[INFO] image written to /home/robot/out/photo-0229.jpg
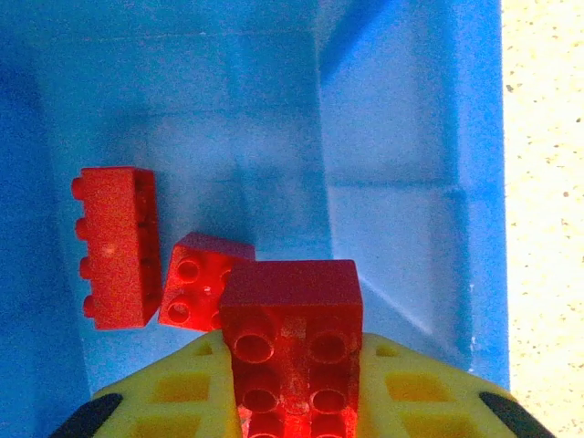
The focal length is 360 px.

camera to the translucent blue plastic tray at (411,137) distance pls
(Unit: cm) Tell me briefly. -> I'd estimate 9.6 cm.
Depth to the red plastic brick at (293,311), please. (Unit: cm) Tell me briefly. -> 7.5 cm or so.
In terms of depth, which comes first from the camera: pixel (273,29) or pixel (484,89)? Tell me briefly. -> The closer one is pixel (484,89).
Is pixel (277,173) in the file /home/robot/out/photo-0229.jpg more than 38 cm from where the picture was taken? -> no
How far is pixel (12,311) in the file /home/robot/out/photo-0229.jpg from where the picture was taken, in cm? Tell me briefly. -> It's 12.2 cm away.
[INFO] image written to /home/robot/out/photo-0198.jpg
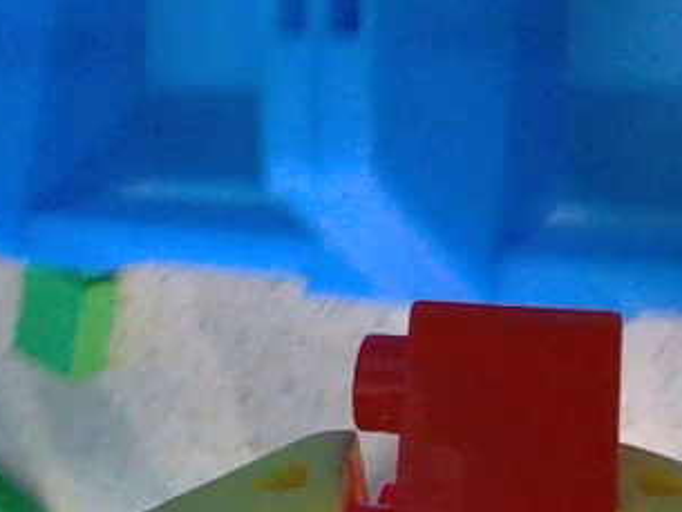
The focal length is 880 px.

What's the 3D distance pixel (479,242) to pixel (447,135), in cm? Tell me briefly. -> That's roughly 2.9 cm.
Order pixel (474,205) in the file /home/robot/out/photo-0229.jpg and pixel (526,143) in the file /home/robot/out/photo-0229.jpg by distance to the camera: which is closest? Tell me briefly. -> The nearer one is pixel (474,205) in the file /home/robot/out/photo-0229.jpg.
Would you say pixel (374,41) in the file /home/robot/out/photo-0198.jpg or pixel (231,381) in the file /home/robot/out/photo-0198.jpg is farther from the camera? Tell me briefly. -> Pixel (231,381) in the file /home/robot/out/photo-0198.jpg.
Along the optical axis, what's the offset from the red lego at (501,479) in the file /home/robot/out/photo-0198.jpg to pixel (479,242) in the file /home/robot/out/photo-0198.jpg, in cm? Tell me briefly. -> Around 11.9 cm deeper.
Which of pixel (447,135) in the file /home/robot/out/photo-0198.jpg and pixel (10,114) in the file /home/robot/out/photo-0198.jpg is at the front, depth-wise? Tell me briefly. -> The nearer one is pixel (447,135) in the file /home/robot/out/photo-0198.jpg.
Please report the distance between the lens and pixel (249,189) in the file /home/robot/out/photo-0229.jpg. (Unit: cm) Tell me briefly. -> That's 17.1 cm.
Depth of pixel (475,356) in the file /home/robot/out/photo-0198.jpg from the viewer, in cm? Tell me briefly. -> Depth: 7.5 cm.
